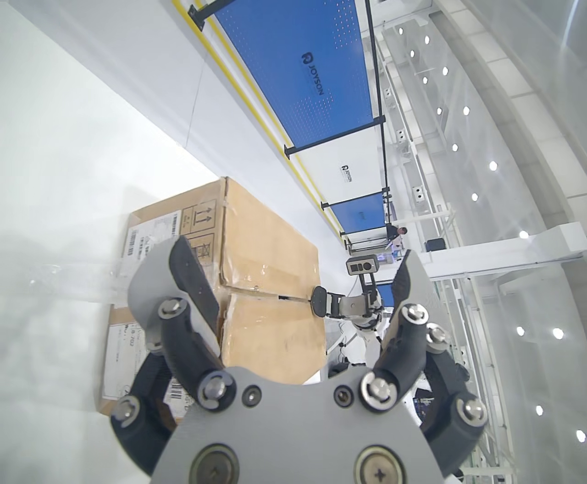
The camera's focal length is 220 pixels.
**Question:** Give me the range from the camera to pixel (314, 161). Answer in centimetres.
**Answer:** 283.8

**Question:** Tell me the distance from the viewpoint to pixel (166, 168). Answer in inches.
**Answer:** 13.9

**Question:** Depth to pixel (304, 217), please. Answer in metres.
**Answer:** 2.920

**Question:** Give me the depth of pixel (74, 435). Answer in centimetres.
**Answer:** 19.2

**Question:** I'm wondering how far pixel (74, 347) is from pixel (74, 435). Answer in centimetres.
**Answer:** 8.6

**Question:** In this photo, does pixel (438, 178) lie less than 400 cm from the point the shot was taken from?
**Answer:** No.

